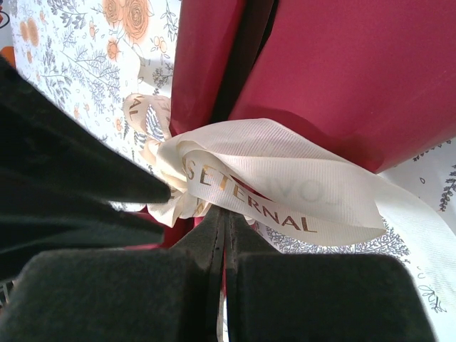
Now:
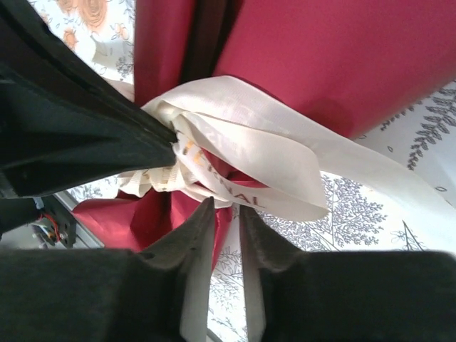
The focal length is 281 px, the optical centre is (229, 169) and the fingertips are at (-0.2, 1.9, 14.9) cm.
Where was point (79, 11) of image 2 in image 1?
[123, 23]
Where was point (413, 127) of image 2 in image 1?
[449, 161]
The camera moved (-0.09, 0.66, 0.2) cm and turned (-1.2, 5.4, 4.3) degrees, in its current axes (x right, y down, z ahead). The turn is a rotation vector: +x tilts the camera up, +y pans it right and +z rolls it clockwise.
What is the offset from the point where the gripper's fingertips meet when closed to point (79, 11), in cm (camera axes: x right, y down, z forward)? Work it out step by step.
Same point in image 1: (123, 23)
Lens distortion: small
Corrected for the turn = (123, 23) rotated by (1.2, -5.4, -4.3) degrees = (78, 19)
Shift in y = 19 - 11 = 8 px, too small to triangulate
Depth ≈ 25.6 cm
Right of the camera ≈ -13.8 cm
Down from the camera ≈ -14.7 cm
From the fingertips = (right, down, depth) - fingertips = (-13.8, -14.7, 25.6) - (-0.2, 1.9, 14.9) = (-13.6, -16.6, 10.7) cm
Is that point where the fingertips would close? no
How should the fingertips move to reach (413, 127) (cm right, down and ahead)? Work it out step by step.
Same point in image 1: (449, 161)
Lens distortion: small
Corrected for the turn = (449, 161) rotated by (1.2, -5.4, -4.3) degrees = (408, 141)
Shift in y = 141 - 127 = 14 px
Pixels from centre = 141 - 169 = -28 px
Depth = (focal length · move down - pixels from centre · move ahead) / shift = (281 · 0.66 - (-28) · 0.2) / 14 = (185.46 - (-5.6)) / 14 = 191.06 / 14 = 13.6 cm
Right of the camera = (x - centre x) · depth / focal length = (413 - 229) · 13.6 / 281 = 8.9 cm
Down from the camera = (y - centre y) · depth / focal length = (127 - 169) · 13.6 / 281 = -2.0 cm
From the fingertips = (right, down, depth) - fingertips = (8.9, -2.0, 13.6) - (-0.2, 1.9, 14.9) = (9.1, -3.9, -1.3) cm
Is that point where the fingertips would close? no
